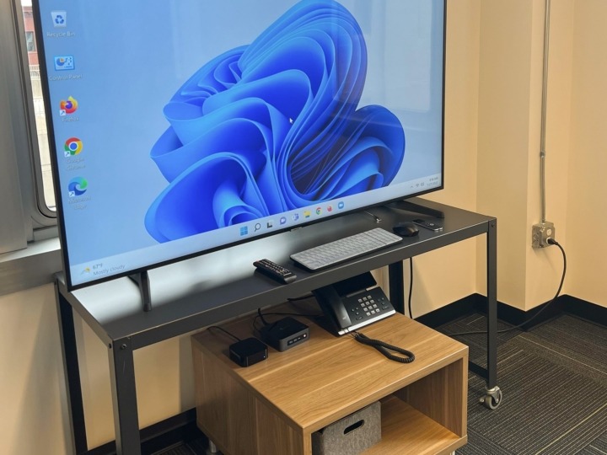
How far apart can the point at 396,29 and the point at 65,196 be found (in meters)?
1.19

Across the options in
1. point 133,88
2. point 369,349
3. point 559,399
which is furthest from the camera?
point 559,399

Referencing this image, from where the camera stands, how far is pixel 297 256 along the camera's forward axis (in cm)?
193

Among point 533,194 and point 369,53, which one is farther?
point 533,194

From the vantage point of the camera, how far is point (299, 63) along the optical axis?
1922 millimetres

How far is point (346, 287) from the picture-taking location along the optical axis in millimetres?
2189

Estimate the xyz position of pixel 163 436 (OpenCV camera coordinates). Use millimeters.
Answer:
(-460, 687, 2188)

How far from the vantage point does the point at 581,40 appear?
2744mm

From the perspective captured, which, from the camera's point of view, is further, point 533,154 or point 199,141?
point 533,154

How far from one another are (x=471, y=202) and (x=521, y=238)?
0.28 metres

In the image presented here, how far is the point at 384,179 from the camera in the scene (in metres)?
2.21

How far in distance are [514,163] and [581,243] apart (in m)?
0.52

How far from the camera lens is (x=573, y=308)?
304cm

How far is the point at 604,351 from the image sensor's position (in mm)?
2721

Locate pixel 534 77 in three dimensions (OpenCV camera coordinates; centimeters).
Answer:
(92, -59, 265)

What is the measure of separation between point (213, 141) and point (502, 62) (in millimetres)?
1483

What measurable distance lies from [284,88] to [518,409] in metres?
1.40

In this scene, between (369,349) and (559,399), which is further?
(559,399)

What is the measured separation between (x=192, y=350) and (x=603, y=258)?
5.96 ft

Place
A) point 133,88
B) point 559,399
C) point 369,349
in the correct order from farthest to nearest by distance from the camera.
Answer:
point 559,399 → point 369,349 → point 133,88

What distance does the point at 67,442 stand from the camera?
79.9 inches

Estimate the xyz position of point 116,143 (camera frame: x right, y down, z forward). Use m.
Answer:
(-0.45, -0.20, 1.61)

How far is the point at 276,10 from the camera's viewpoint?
6.08ft
